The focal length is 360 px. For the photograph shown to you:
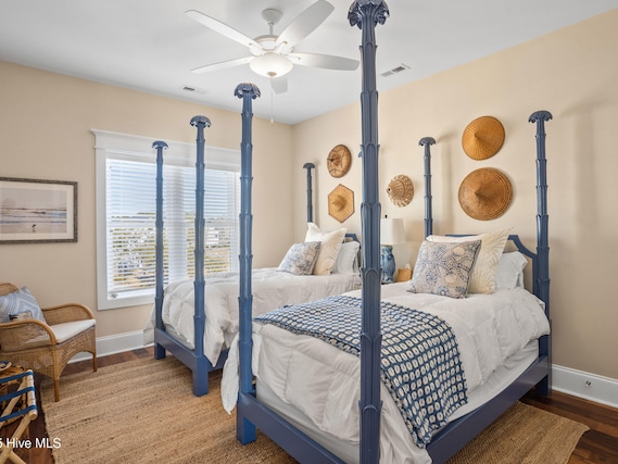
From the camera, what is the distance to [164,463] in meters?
1.94

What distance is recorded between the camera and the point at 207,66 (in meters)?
2.52

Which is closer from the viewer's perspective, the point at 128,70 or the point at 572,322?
the point at 572,322

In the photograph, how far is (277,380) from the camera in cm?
183

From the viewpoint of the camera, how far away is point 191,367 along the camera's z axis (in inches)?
111

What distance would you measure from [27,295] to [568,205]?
437 centimetres

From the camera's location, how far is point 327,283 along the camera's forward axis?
139 inches

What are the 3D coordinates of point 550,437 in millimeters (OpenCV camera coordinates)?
(1430, 1217, 2102)

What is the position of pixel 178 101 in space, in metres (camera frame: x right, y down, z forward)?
(-1.51, -1.51, 4.13)

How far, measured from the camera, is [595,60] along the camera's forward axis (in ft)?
8.31

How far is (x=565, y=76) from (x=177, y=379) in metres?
3.90

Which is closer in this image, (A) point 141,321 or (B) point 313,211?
(A) point 141,321

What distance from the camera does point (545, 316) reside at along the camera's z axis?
258 cm

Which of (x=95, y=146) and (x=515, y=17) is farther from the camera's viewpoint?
(x=95, y=146)

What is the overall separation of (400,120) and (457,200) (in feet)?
3.63

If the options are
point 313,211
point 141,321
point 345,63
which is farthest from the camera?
point 313,211

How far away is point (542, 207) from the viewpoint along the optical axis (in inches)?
104

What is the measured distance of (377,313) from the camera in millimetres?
1329

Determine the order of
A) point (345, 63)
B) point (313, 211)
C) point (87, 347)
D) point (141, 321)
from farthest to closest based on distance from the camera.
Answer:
point (313, 211) > point (141, 321) > point (87, 347) > point (345, 63)

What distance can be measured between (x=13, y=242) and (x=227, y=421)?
2526mm

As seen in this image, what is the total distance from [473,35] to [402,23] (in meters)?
0.62

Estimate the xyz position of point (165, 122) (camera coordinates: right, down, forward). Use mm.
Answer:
(-1621, -1241, 4035)

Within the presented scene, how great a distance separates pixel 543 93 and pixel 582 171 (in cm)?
68
